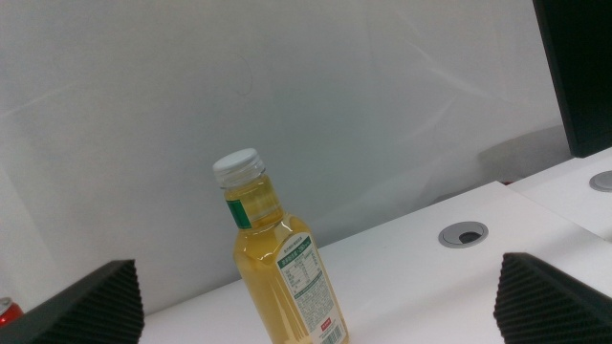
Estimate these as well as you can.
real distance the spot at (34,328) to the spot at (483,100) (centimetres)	64.7
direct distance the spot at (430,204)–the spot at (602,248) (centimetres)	26.3
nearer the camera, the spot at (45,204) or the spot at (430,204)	spot at (45,204)
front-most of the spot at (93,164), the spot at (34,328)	spot at (34,328)
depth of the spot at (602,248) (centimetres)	40.2
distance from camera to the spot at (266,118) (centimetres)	56.4
